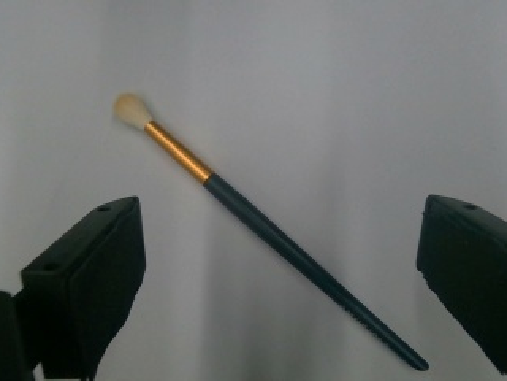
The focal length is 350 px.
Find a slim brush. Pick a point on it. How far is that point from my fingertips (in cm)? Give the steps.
Where the fingertips would meet: at (278, 210), depth ≈ 11.2 cm
Slim brush: at (265, 227), depth ≈ 13.8 cm
Ahead = object depth − fingertip depth = 13.8 − 11.2 = 2.6 cm
Right of the fingertips ≈ -0.3 cm
Down from the fingertips ≈ 0.8 cm
Total distance = √(ahead² + right² + down²) = √(2.6² + (-0.3)² + 0.8²) = 2.7 cm
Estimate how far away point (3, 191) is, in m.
0.150
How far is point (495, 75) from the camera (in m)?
0.147
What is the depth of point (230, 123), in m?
0.150
